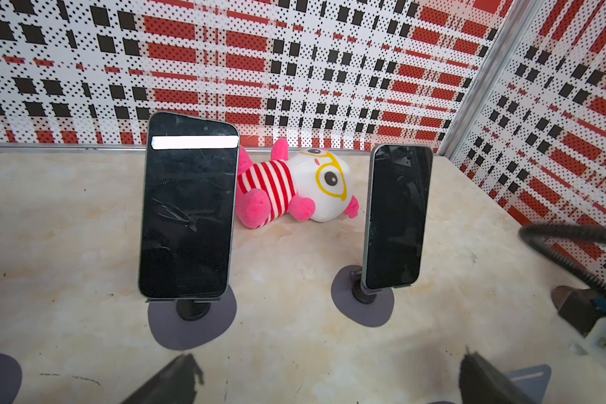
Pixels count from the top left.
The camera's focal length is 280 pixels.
Which way, right or left in the image, would the plain phone at <396, 216> be shoved if the scratched phone at <186, 207> were pushed straight into it?
Right.
If I tell someone to run a cable straight from the camera to one object, which needs more cable, the scratched phone at <186, 207> or the plush toy at <297, 187>?
The plush toy.
To push the plush toy at <297, 187> toward the scratched phone at <186, 207>, should I put my hand on the right or left side of the plush toy at <297, 187>, as seen from the camera?
Right.
To stretch a string straight from the camera to one object, which needs the shorter string, the scratched phone at <186, 207> or the plush toy at <297, 187>?
The scratched phone.
Suppose the photo fades out column by column, beginning on the left. Is the plain phone at <396, 216> gone before the middle of the picture?
No.
